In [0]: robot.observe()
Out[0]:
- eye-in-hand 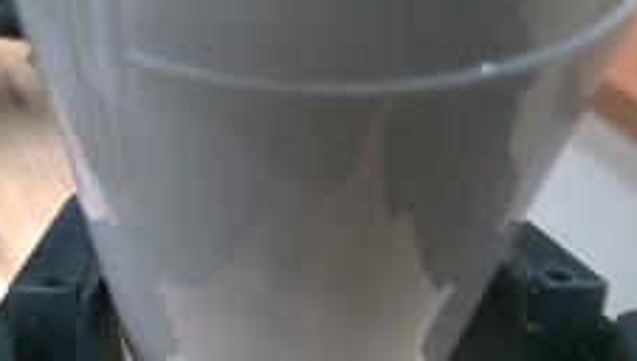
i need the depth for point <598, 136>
Close to 19.7 cm.

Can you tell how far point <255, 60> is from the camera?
About 4.0 cm from the camera.

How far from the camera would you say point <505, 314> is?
Depth: 8.1 cm.

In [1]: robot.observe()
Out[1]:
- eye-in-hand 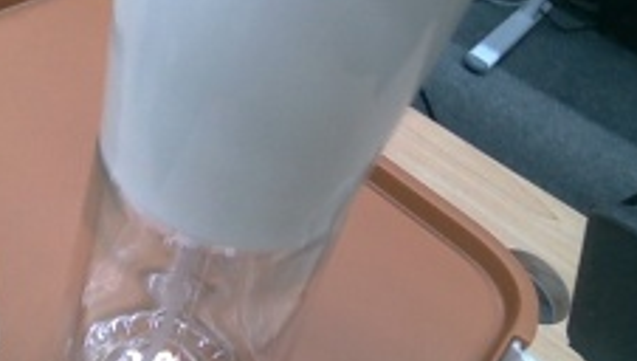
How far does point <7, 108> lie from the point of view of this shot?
Approximately 22.0 cm.

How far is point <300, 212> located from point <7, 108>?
Around 17.7 cm.

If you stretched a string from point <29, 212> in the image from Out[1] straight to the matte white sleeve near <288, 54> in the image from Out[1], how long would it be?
Estimated: 16.0 cm.

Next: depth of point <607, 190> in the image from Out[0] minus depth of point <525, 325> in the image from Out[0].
Point <607, 190> in the image from Out[0] is farther by 12.5 cm.

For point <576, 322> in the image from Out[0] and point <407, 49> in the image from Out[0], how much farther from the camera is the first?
Roughly 3.6 cm.

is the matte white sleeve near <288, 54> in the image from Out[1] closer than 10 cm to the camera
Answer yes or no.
yes

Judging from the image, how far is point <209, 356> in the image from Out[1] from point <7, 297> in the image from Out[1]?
roughly 9.0 cm

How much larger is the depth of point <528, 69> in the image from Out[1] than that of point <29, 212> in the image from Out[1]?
It's 159.5 cm farther away.

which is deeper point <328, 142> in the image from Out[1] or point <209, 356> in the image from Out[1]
Point <209, 356> in the image from Out[1].

